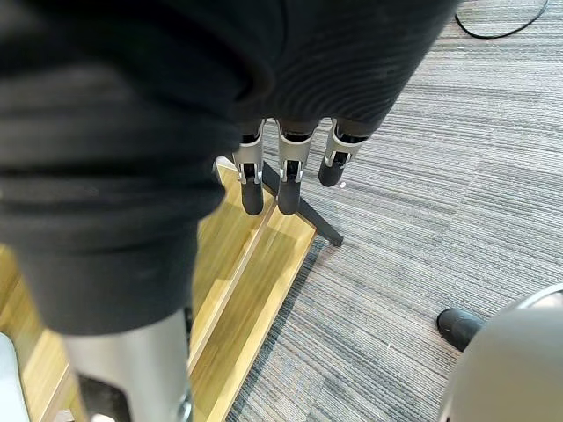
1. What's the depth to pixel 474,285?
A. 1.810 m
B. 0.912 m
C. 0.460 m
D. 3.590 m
C
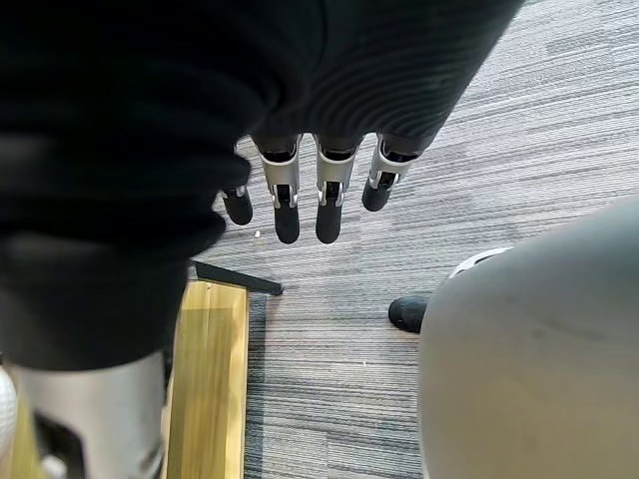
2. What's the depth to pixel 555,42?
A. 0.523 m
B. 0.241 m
A
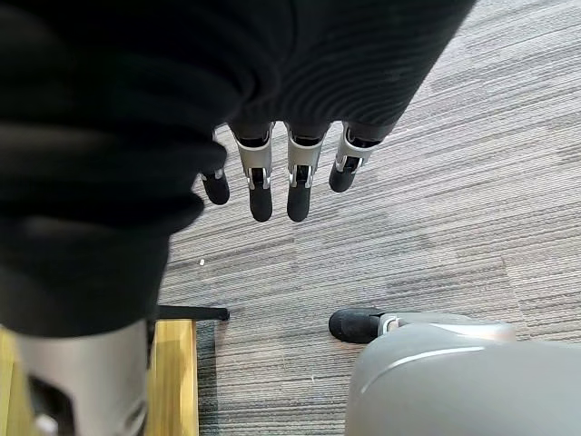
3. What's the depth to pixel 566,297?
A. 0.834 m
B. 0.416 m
B
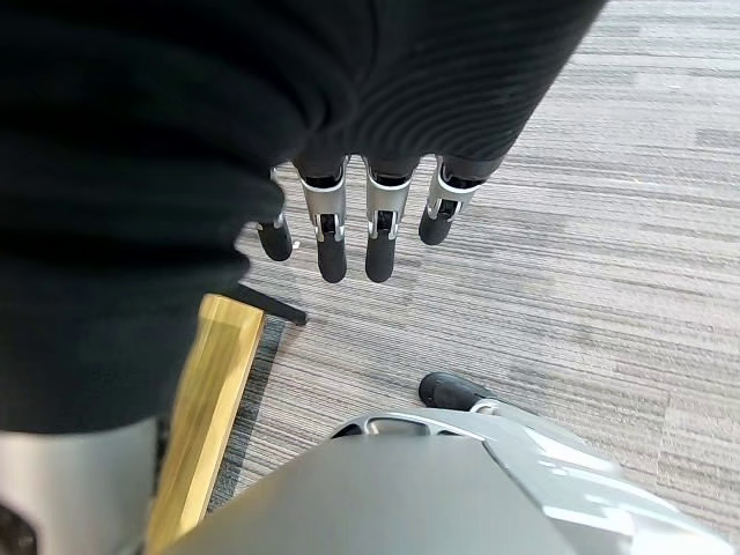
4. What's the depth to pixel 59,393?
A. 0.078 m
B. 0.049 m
B
